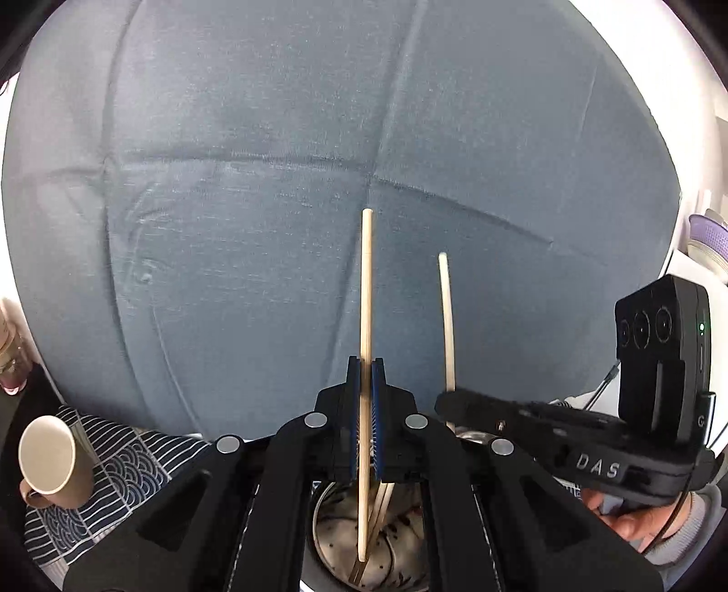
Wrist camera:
Input: Compared with the surface at (194, 310), is the surface at (244, 209) farther from the camera?
Output: No
Input: From the camera, how far is the surface at (169, 290) in centimeters? No need to be exact.
Output: Its depth is about 18 cm.
Input: The surface at (425, 166) farther than the surface at (413, 469) by in centimeters? No need to be exact.
Output: Close to 11 cm.
Input: Give the depth of the surface at (533, 118) relative to the camera. (in centimeters) No need to be exact.
Output: 17 cm or so.
